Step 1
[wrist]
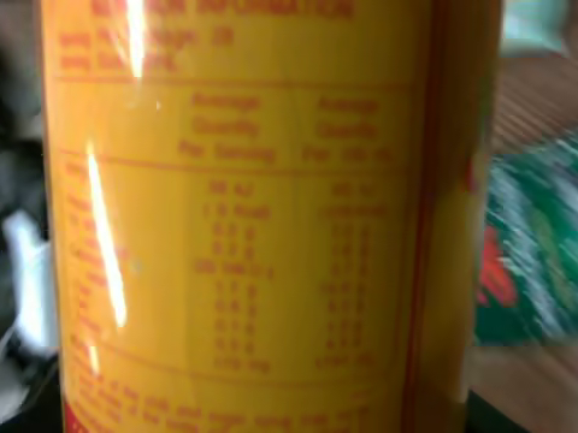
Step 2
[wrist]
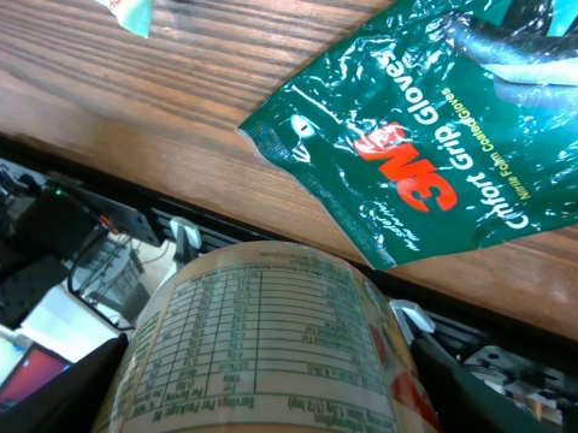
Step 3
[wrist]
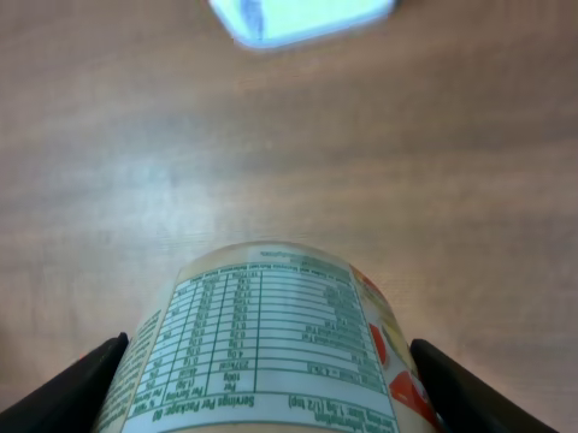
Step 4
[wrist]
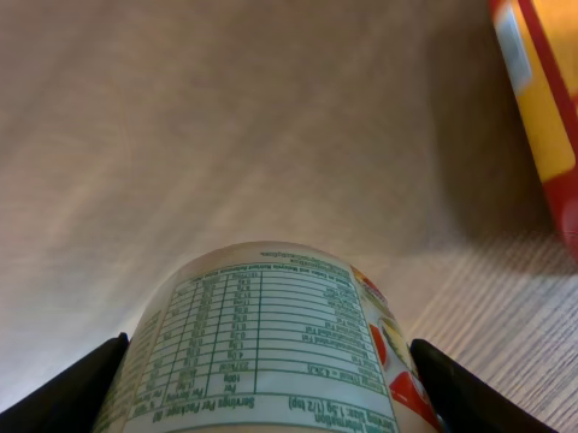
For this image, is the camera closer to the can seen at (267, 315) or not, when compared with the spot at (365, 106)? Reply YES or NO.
YES
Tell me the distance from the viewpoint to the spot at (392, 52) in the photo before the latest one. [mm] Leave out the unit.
218
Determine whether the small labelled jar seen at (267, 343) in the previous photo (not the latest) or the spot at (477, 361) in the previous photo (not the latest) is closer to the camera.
small labelled jar seen at (267, 343) in the previous photo (not the latest)
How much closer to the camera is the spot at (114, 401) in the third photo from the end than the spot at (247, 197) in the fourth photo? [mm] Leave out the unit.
132
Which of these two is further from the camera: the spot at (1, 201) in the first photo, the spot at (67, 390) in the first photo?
spot at (1, 201) in the first photo
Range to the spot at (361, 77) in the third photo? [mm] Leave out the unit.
222
